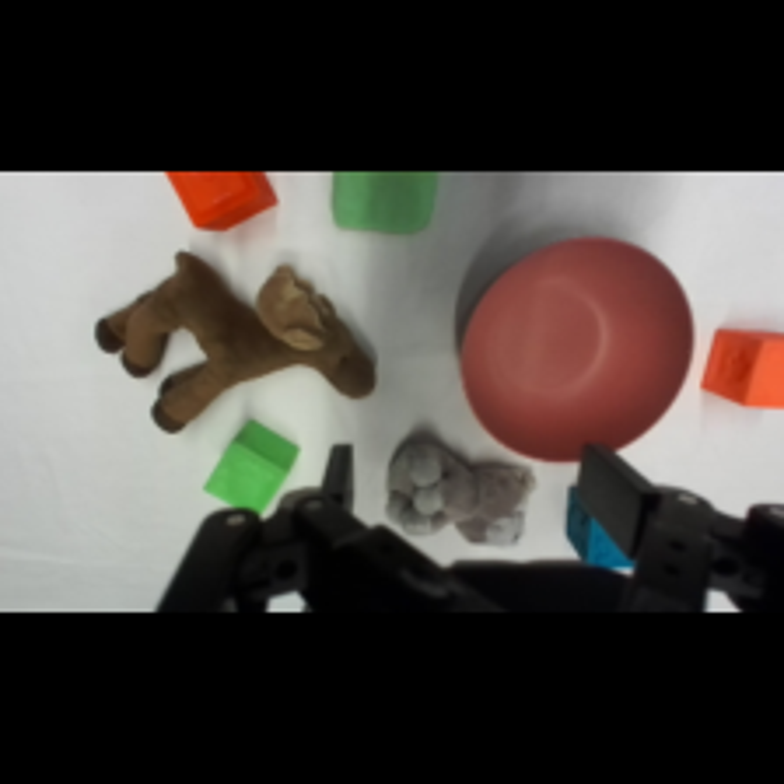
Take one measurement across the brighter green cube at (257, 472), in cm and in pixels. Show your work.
True span ≈ 5.5 cm
Edge pixels: (224, 450), (277, 485)
Span in the image = √((277 − 224)² + (485 − 450)²) = 64 px
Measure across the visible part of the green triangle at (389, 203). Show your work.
True span ≈ 7.5 cm
Edge pixels: (334, 203), (432, 203)
Span in the image = 432 − 334 = 98 px
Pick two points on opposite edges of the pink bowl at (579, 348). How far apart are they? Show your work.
True span ≈ 17.7 cm
Edge pixels: (575, 239), (575, 460)
Span in the image = 460 − 239 = 221 px
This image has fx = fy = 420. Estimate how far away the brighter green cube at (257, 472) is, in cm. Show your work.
Distance = focal length × true span ÷ span in the image = 420 × 5.5 ÷ 64 = 36.1 cm
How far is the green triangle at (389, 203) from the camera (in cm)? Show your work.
Distance = focal length × true span ÷ span in the image = 420 × 7.5 ÷ 98 = 32.1 cm
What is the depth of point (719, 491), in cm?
42.6
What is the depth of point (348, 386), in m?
0.35
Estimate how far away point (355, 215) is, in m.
0.33
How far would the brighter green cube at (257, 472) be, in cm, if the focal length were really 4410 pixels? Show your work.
Distance = focal length × true span ÷ span in the image = 4410 × 5.5 ÷ 64 = 379.0 cm
